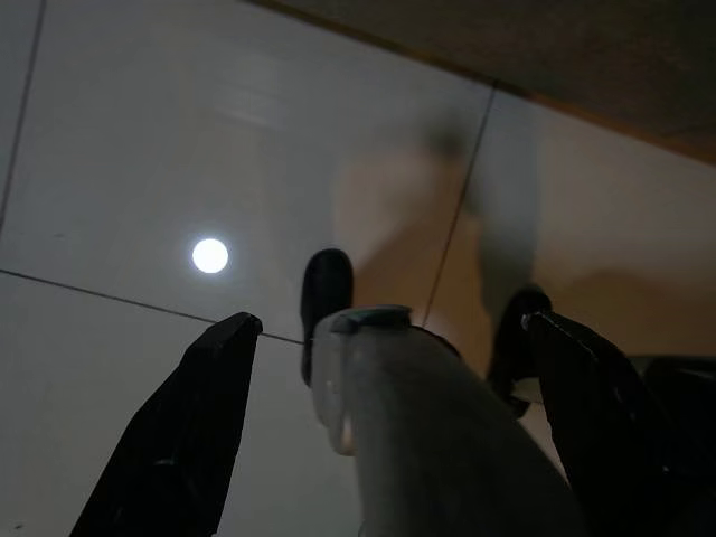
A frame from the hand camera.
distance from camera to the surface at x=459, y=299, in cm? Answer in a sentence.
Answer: From the viewpoint of this photo, the surface at x=459, y=299 is 63.5 centimeters away.
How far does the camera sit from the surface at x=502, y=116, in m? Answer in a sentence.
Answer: From the viewpoint of this photo, the surface at x=502, y=116 is 0.603 meters away.
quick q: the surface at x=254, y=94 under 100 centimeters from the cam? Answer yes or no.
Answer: yes
